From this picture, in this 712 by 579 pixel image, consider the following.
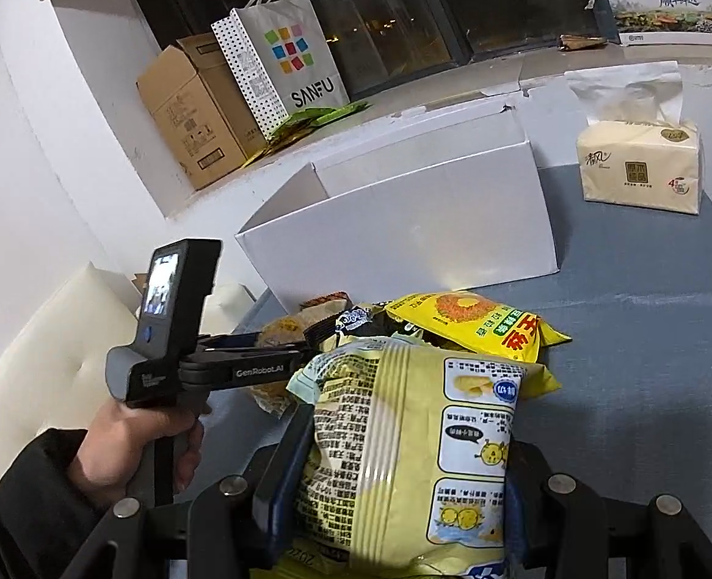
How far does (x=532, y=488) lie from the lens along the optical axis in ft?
0.236

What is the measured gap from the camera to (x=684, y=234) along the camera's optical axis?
0.243 meters

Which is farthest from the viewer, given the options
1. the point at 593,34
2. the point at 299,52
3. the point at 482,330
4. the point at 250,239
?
the point at 299,52

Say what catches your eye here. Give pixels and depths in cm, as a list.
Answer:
- pale yellow snack bag (407, 456): 8.6 cm

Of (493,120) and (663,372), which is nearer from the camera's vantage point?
(663,372)

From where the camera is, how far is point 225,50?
78.1cm

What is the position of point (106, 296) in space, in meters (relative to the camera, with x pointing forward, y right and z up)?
(1.140, -0.903, -0.008)

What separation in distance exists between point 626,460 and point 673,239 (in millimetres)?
221

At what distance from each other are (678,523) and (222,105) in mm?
1005

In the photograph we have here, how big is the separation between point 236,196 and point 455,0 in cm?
76.5

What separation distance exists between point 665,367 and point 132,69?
49.67 inches

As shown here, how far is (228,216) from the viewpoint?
2.686ft

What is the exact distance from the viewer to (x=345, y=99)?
1.058 m

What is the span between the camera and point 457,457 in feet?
0.276

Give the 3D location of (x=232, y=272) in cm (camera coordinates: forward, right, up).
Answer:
(95.3, -32.6, 4.8)

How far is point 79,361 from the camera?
101.1cm

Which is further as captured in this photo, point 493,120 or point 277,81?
point 277,81

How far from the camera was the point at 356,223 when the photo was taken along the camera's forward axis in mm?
314
